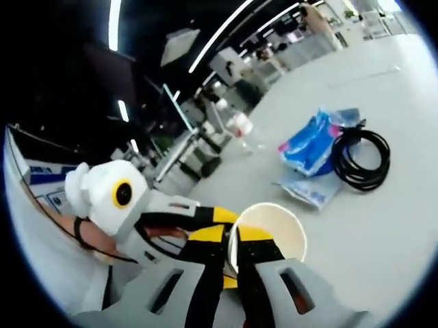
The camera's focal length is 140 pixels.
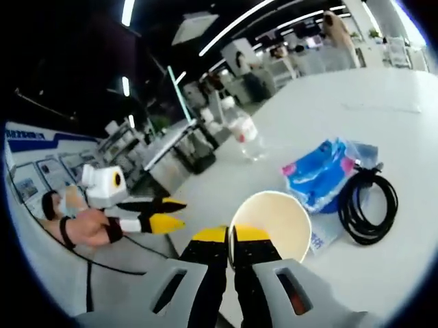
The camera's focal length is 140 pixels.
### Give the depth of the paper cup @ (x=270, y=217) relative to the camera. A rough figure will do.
0.12 m

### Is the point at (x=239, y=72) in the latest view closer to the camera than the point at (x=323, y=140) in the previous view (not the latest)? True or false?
False

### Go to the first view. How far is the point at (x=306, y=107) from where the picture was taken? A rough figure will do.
0.38 m

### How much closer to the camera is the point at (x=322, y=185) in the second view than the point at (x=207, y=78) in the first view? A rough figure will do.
3.72 m

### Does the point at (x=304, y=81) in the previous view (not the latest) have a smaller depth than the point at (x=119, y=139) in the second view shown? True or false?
True

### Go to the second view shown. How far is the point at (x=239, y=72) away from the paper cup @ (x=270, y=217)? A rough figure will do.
3.97 m

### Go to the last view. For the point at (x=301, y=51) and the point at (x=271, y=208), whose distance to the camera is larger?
The point at (x=301, y=51)

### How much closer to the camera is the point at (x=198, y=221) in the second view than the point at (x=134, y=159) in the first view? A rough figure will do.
3.19 m

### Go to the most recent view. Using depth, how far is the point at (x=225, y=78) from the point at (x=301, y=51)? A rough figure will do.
2.60 m

